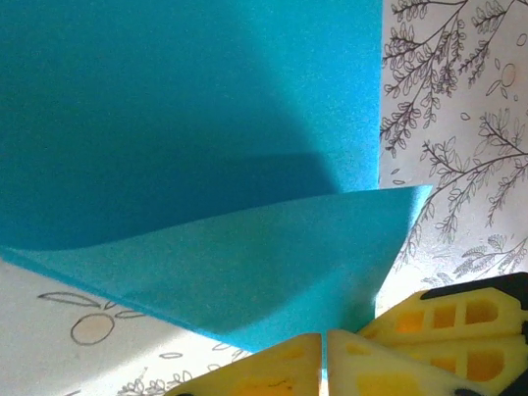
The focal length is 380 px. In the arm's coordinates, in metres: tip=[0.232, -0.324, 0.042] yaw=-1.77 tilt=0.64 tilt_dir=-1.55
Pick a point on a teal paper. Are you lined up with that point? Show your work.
Teal paper: at (186, 112)
Going straight down, the gripper lands at: (278, 309)
Error right in the image ~ -0.020 m
Error up in the image ~ 0.057 m
Image right, in the arm's axes = (cos(yaw), sin(yaw)) = (cos(-1.77), sin(-1.77)) = (-0.198, -0.980)
Image up, in the arm's axes = (-sin(yaw), cos(yaw)) = (0.980, -0.198)
Move = error right * image right + error up * image up = -0.020 * (-0.198, -0.980) + 0.057 * (0.980, -0.198) = (0.060, 0.008) m
New position = tip + move = (0.232, -0.324) + (0.060, 0.008) = (0.292, -0.316) m
Length of the move = sqrt(0.060**2 + 0.008**2) = 0.061 m
Lined up (within 0.02 m)? 0.061 >= 0.02, so no
